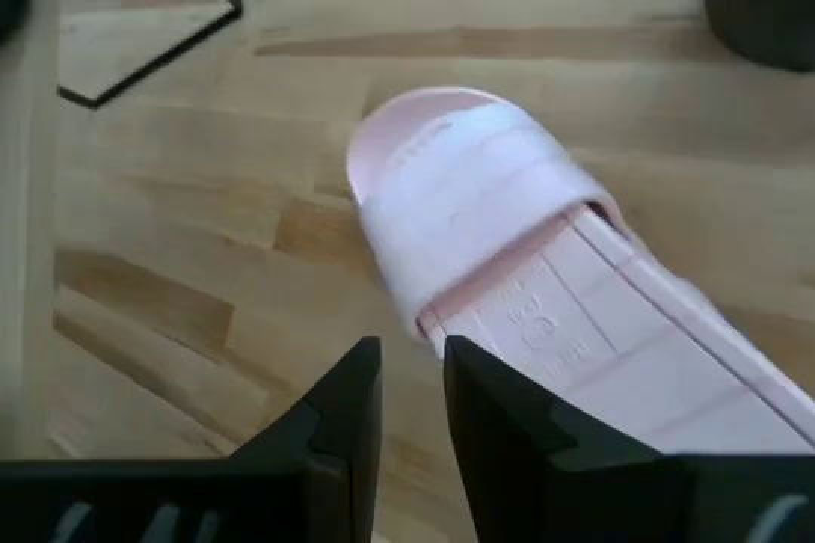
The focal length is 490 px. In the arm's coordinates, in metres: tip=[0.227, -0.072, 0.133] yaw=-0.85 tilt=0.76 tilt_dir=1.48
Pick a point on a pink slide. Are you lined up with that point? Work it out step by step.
Pink slide: at (544, 287)
Spot straight below the gripper: (533, 355)
Gap right in the image: about 0.005 m
Gap up in the image: about 0.026 m
Image right, in the arm's axes = (cos(yaw), sin(yaw)) = (cos(-0.85), sin(-0.85)) = (0.660, -0.751)
Image up, in the arm's axes = (-sin(yaw), cos(yaw)) = (0.751, 0.660)
Move = gap right * image right + gap up * image up = 0.005 * (0.660, -0.751) + 0.026 * (0.751, 0.660) = (0.023, 0.013) m
Goal = tip + move = (0.227, -0.072) + (0.023, 0.013) = (0.250, -0.059) m
Length of the move = sqrt(0.023^2 + 0.013^2) = 0.026 m
Lined up (within 0.02 m)? 0.026 >= 0.02, so no
